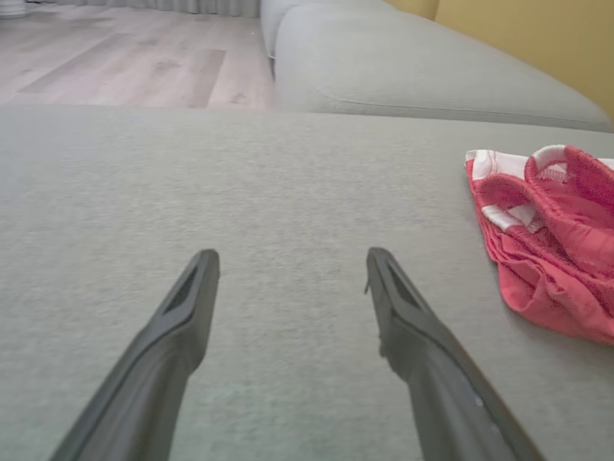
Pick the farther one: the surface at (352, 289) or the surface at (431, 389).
The surface at (352, 289).
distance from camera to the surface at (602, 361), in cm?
16 centimetres.
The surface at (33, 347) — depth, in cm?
14 centimetres.
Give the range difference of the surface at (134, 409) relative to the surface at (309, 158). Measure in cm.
-22 centimetres.
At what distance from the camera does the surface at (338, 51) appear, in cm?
73 centimetres.
